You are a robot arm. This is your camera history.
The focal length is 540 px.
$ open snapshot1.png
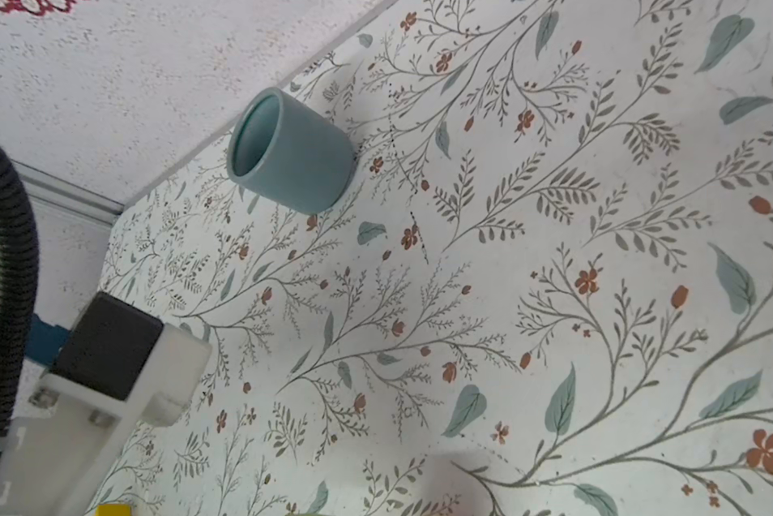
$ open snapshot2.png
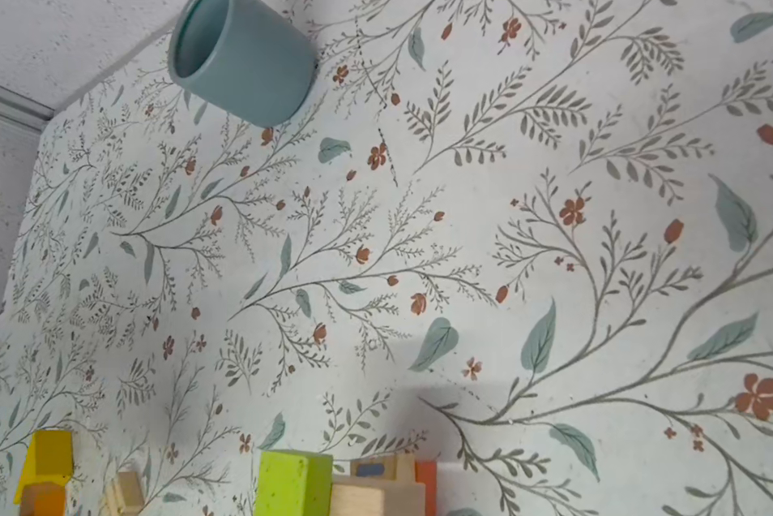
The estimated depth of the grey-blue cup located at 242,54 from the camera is 35.7 centimeters.
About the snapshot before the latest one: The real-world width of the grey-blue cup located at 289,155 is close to 10.2 centimeters.
